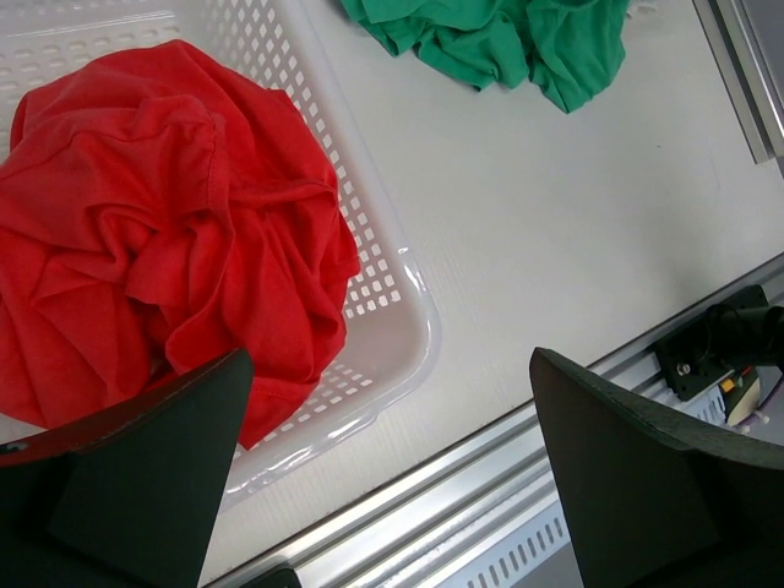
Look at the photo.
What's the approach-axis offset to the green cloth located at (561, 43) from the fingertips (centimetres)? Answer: 40.5 centimetres
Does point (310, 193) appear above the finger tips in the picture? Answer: yes
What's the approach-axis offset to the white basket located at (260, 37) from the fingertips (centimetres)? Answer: 24.2 centimetres
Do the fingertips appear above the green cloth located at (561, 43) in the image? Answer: no
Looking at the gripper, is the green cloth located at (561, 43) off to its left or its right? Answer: right
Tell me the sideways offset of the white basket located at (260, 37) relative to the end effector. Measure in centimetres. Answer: left: 8.5 centimetres
